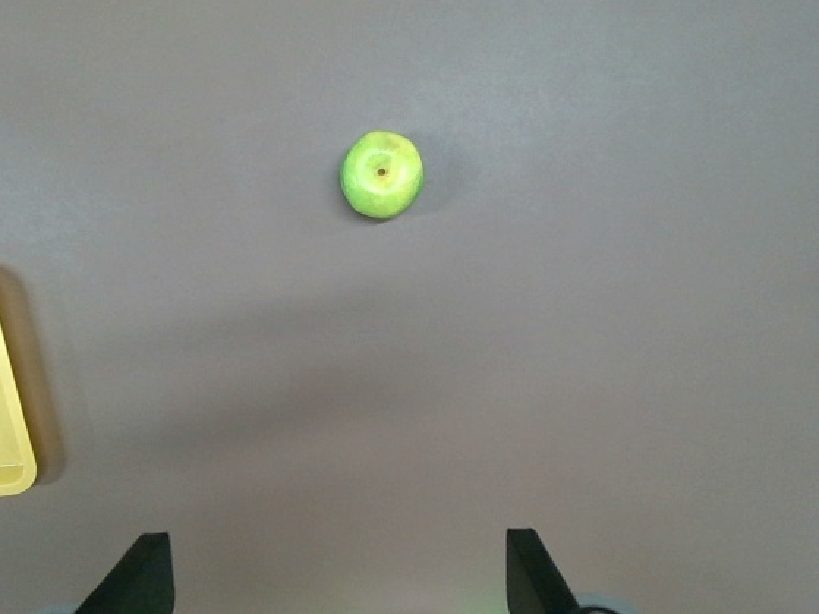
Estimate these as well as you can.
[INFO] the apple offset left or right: Right by 19 mm.
